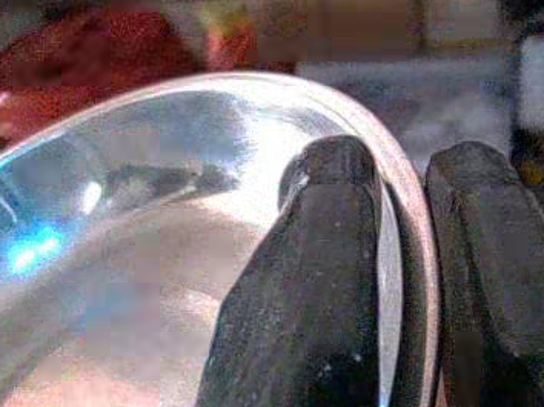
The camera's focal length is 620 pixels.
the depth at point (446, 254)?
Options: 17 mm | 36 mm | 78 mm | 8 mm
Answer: 78 mm
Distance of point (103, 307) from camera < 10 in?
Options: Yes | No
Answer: Yes
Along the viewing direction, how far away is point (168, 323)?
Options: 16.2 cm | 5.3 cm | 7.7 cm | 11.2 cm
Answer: 16.2 cm
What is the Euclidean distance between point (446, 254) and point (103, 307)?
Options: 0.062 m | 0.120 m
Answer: 0.120 m
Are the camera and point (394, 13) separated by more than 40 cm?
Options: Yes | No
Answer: Yes
